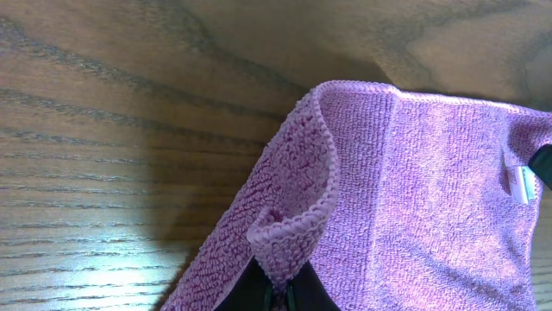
closest to lens, the surface at (44,229) or the surface at (473,168):
The surface at (44,229)
the surface at (113,52) camera distance:
10.7 cm
the surface at (402,275) camera depth:
14.5 cm
measured depth of the surface at (461,169):
15.5 cm
